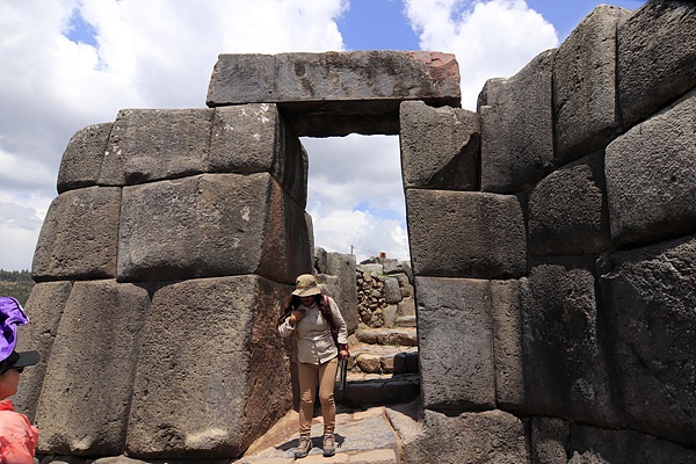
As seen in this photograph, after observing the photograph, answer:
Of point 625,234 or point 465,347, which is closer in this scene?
point 625,234

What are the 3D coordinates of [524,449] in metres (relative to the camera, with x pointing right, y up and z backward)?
(1.32, -1.62, -3.68)

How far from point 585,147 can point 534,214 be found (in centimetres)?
68

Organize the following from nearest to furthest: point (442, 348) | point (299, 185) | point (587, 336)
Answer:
point (587, 336)
point (442, 348)
point (299, 185)

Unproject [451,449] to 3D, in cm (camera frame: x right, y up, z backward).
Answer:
(77, -162, -368)

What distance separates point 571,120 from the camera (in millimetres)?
3240

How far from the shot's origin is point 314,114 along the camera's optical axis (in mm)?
4625

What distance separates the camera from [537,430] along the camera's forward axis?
3594mm

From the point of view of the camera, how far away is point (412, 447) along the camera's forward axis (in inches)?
144

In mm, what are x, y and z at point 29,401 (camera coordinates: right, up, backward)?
(-2616, -1396, -4051)

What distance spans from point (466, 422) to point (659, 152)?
2.33 meters

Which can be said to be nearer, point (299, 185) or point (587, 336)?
point (587, 336)

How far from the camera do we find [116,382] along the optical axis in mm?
3887

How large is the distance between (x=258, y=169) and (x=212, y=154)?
42cm

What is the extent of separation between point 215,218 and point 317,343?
1.31 meters

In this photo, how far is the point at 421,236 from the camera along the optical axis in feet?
13.0

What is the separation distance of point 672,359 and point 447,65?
2.95m

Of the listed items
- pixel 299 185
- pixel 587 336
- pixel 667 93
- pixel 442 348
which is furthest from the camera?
pixel 299 185

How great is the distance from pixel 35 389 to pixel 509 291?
395cm

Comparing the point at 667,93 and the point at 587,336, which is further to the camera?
the point at 587,336

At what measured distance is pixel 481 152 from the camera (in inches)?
165

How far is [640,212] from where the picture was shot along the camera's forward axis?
2609 mm

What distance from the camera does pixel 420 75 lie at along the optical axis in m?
4.34
